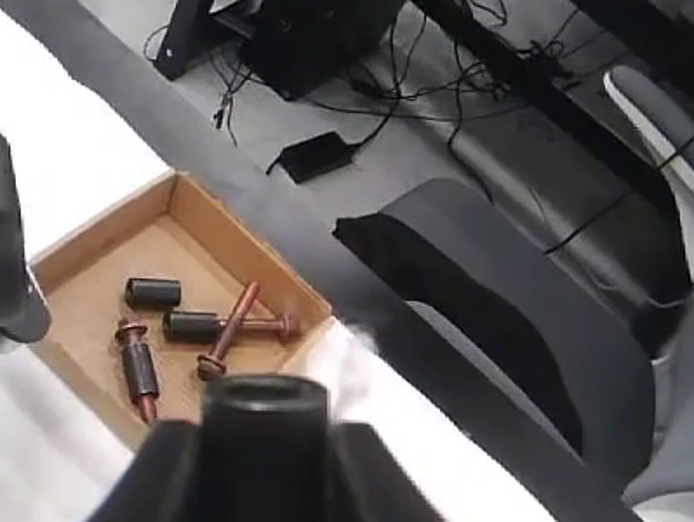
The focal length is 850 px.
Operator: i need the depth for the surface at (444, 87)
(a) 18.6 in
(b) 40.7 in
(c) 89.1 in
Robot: (c) 89.1 in
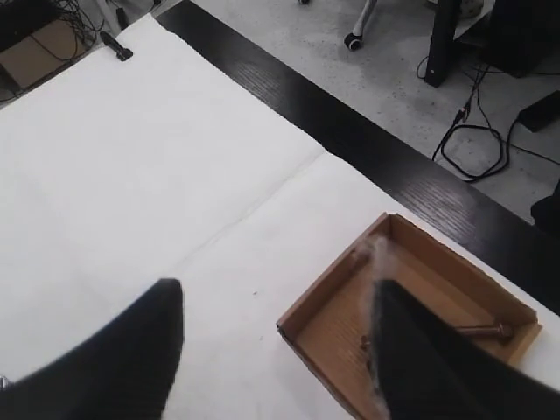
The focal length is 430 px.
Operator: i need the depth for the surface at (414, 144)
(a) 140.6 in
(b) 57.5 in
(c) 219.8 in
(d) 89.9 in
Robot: (b) 57.5 in
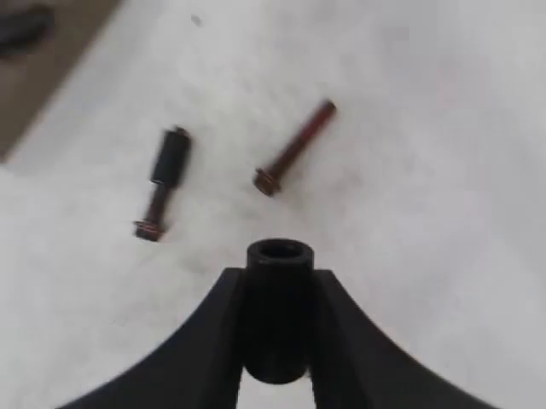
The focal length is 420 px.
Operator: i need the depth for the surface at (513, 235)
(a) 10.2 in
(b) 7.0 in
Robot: (a) 10.2 in
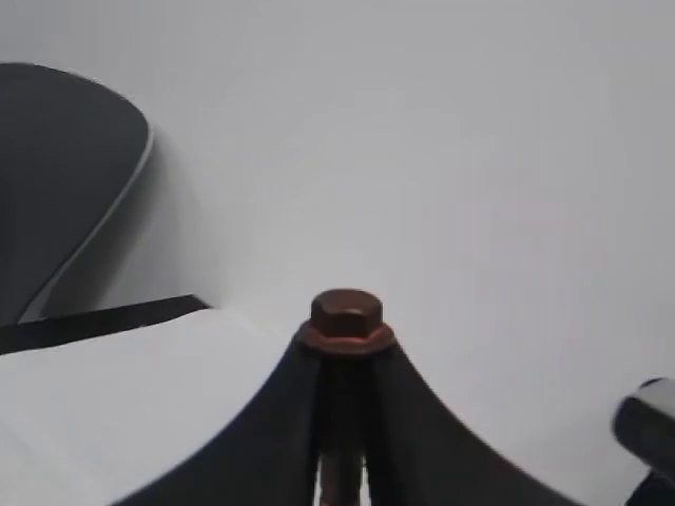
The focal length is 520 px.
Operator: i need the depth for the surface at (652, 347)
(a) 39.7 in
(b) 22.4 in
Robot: (b) 22.4 in
